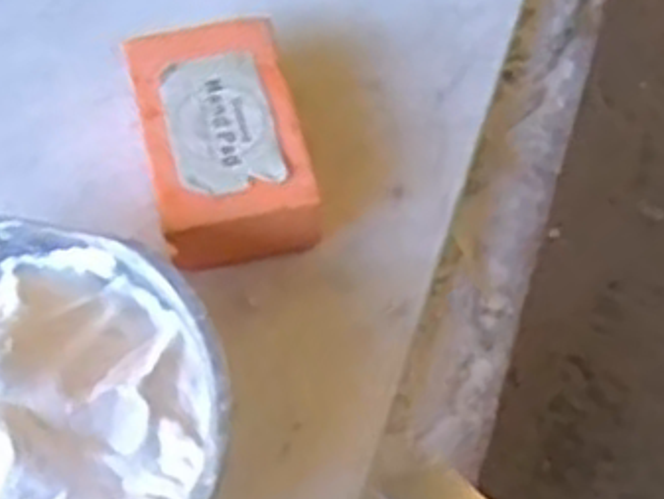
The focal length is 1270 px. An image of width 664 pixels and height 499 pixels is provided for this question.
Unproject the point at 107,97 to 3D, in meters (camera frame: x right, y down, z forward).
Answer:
(-0.090, -0.061, 0.506)

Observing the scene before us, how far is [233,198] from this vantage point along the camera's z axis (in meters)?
0.451

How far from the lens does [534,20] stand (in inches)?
21.70

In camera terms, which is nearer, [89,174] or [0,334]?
[0,334]

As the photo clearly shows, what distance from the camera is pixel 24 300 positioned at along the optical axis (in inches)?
16.02

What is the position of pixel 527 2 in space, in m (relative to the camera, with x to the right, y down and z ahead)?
(0.083, -0.105, 0.549)

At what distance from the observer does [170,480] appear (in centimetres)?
38.0

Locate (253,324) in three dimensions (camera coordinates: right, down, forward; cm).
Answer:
(-2.8, 2.7, 45.2)

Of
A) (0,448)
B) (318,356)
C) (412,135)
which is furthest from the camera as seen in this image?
(412,135)

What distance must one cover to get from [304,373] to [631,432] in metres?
0.897

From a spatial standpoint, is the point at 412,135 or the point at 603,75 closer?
the point at 412,135

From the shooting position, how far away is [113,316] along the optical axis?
0.414 m

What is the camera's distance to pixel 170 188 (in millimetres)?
452

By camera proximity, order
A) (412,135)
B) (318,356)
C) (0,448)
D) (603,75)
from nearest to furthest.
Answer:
(0,448), (318,356), (412,135), (603,75)

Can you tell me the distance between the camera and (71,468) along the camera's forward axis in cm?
37.6

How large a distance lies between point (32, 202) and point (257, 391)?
11.8 centimetres

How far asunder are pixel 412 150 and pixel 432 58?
0.156 ft

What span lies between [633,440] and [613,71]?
0.410m

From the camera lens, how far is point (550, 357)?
128.4cm

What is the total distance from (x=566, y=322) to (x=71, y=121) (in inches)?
34.78

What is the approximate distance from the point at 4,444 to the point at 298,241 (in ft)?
0.447

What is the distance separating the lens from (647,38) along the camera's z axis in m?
1.459

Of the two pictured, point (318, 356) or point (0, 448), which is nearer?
point (0, 448)
